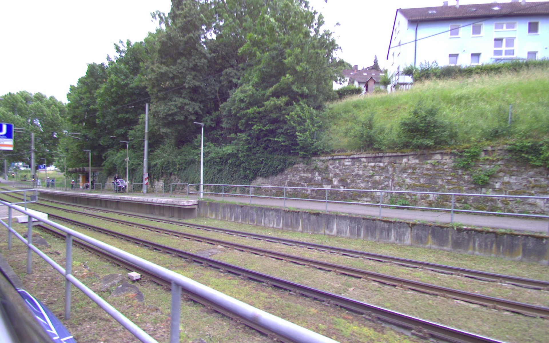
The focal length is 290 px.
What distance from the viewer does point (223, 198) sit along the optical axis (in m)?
16.8

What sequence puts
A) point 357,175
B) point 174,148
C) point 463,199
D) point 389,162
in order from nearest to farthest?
1. point 463,199
2. point 389,162
3. point 357,175
4. point 174,148

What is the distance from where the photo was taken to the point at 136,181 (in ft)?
88.5

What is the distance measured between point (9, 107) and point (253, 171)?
3023 inches

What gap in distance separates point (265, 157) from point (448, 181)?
905 centimetres

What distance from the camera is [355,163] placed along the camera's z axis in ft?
42.4

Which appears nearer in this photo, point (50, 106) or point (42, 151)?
point (42, 151)

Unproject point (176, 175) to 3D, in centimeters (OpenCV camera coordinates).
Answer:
(-730, 38, 2234)

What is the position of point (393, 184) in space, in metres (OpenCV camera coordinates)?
(5.02, 0.55, 11.67)

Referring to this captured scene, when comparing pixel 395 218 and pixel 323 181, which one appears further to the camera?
pixel 323 181

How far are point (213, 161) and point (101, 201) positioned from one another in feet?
42.0

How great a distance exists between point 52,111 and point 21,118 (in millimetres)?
6304

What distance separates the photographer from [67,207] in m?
26.4

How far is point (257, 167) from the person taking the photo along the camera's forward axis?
1651 centimetres

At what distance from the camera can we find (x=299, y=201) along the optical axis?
13.9 metres

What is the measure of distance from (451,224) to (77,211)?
2556 centimetres

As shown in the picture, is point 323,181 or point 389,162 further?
point 323,181

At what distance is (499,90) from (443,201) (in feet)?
18.3

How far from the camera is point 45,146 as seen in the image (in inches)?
2753

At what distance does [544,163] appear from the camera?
8750 millimetres

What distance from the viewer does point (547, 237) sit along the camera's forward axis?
655 cm

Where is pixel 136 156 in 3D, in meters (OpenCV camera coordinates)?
(-12.97, -1.36, 27.73)

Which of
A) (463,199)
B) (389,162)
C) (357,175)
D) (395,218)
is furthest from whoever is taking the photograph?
(357,175)
